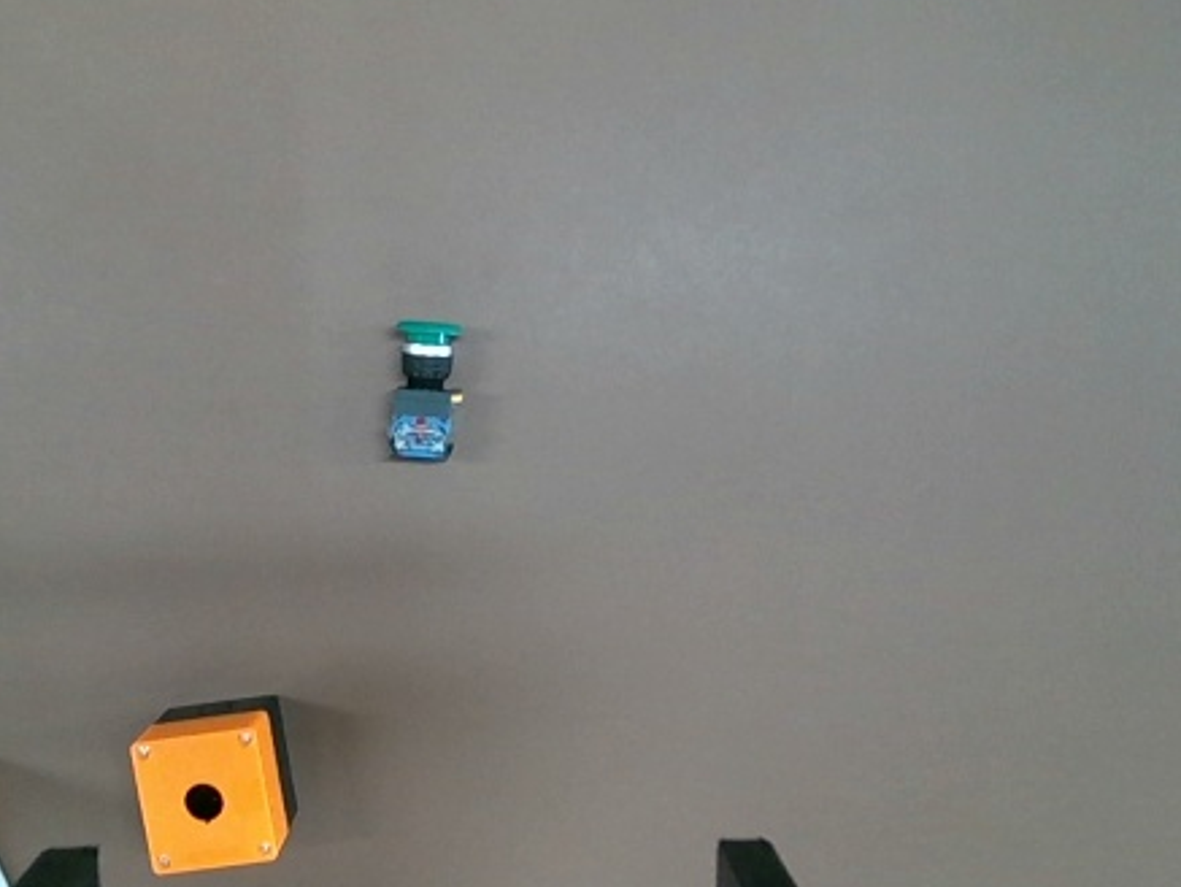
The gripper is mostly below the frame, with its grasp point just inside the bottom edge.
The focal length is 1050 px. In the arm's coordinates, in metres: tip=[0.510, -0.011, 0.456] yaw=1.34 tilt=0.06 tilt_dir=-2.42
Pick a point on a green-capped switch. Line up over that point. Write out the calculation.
Green-capped switch: at (422, 396)
Spot straight below the gripper: (492, 515)
Offset right in the picture: about -0.037 m
Offset up in the picture: about 0.073 m
Picture right, in the arm's axes = (cos(yaw), sin(yaw)) = (cos(1.34), sin(1.34)) = (0.229, 0.973)
Picture up, in the arm's axes = (-sin(yaw), cos(yaw)) = (-0.973, 0.229)
Move = offset right * picture right + offset up * picture up = -0.037 * (0.229, 0.973) + 0.073 * (-0.973, 0.229) = (-0.080, -0.019) m
New position = tip + move = (0.510, -0.011) + (-0.080, -0.019) = (0.430, -0.030) m
Distance to move = sqrt((-0.080)^2 + (-0.019)^2) = 0.082 m
Already lined up (within 0.02 m)? 0.082 >= 0.02, so no
